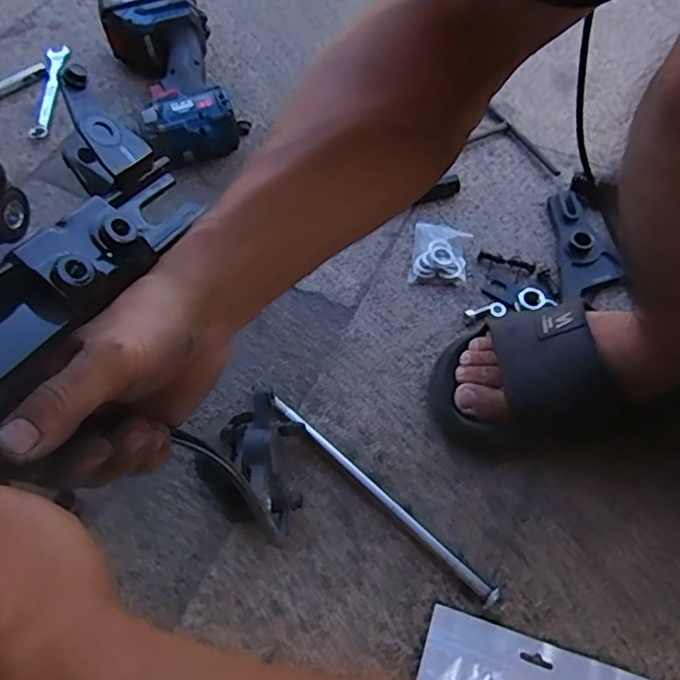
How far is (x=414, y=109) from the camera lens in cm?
31.1

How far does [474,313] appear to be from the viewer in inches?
22.46

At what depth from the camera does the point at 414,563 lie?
46.5 centimetres

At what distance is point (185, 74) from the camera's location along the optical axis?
679 millimetres

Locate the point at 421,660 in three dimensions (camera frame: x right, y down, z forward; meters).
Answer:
(0.059, 0.229, 0.429)

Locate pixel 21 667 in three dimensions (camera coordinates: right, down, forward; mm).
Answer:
(-94, 97, 177)

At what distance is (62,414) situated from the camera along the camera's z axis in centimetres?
24.7

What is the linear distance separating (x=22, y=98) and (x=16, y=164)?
10.6 cm

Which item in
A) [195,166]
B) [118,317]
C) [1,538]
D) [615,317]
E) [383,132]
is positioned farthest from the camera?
[195,166]

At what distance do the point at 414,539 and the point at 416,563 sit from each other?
0.02 m

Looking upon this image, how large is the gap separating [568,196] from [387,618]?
44.9 cm

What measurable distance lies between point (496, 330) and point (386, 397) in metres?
0.11

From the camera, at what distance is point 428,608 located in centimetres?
45.1

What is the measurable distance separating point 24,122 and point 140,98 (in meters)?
0.14

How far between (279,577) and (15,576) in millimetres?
293

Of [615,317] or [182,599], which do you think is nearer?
[182,599]

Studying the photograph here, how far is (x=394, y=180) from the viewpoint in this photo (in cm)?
33.0

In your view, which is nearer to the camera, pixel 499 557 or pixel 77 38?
pixel 499 557

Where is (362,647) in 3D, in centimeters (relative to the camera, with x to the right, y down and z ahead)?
(1.7, 22.4, 43.8)

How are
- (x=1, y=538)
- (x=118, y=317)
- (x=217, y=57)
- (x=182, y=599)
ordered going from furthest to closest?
(x=217, y=57) → (x=182, y=599) → (x=118, y=317) → (x=1, y=538)

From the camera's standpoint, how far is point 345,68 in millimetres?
309

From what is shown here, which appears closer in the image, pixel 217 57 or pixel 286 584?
pixel 286 584

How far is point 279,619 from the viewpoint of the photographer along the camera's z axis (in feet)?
1.46
